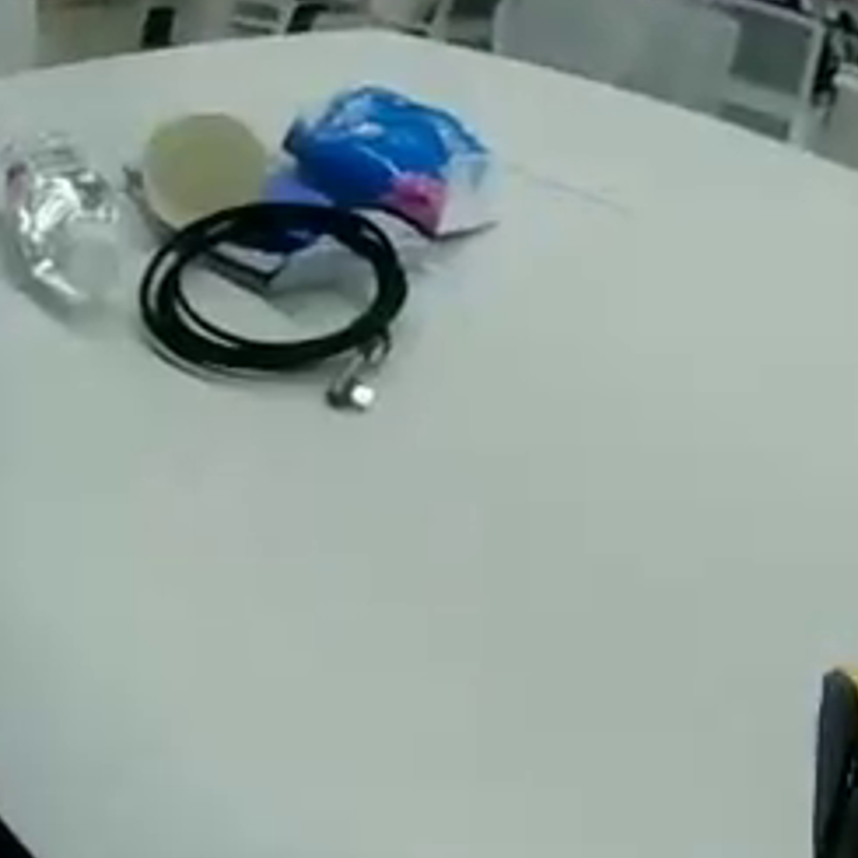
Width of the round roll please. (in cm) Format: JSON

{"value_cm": 7.0}

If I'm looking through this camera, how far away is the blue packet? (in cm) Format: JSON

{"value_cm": 45.8}

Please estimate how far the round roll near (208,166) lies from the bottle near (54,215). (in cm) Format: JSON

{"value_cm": 9.2}

